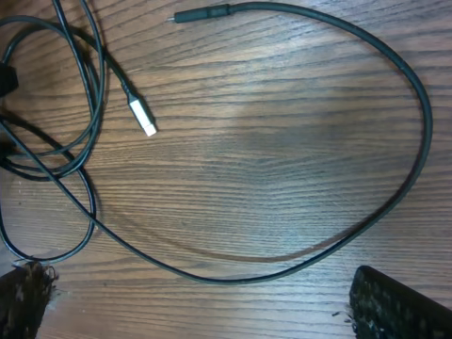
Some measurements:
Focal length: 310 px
<question>What direction, left or right, puts the gripper in line with the silver connector at (137, 107)?
A: right B: left</question>
<answer>B: left</answer>
<question>Report the distance the silver connector at (137, 107) lies ahead of the fingertips along the gripper's heading.
A: 15.2 cm B: 7.6 cm</question>
<answer>A: 15.2 cm</answer>
<question>Tell me the up/down offset of the silver connector at (137, 107) relative to the end effector's line of sight in the wrist image.</question>
<answer>Up by 1.8 cm.</answer>
